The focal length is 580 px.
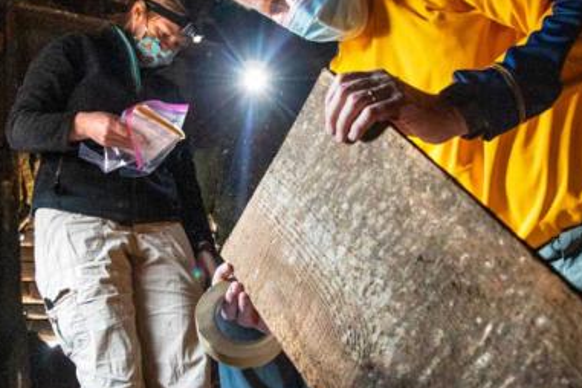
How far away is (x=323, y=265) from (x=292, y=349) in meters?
0.24

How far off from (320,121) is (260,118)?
11.8 ft

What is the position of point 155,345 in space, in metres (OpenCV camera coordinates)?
(-0.60, 0.67, 2.61)

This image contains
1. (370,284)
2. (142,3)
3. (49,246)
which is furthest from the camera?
(142,3)

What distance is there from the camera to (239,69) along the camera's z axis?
513 centimetres

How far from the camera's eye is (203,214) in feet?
11.1

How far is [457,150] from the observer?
5.51 feet

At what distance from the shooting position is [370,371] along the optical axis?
1.21m

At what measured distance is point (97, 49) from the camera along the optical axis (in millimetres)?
3286

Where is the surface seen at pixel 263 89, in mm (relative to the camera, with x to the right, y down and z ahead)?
(-244, -933, 5108)

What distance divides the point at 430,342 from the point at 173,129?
6.75 feet

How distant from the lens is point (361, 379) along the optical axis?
1.22m

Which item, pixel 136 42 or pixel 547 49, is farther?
pixel 136 42

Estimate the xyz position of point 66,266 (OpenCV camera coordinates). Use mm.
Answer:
(-1002, 322, 2611)

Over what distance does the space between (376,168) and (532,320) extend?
0.48 meters

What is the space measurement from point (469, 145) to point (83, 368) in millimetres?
1789

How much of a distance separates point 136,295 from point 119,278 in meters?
0.16

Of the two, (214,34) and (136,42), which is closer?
(136,42)

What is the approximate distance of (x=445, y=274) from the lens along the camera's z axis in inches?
43.2

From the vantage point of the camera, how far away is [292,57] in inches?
202

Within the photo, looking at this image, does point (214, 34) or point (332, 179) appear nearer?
point (332, 179)

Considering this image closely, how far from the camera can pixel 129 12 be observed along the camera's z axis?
344 centimetres

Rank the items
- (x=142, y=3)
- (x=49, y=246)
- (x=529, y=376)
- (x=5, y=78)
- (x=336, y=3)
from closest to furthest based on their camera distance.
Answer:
1. (x=529, y=376)
2. (x=336, y=3)
3. (x=49, y=246)
4. (x=142, y=3)
5. (x=5, y=78)
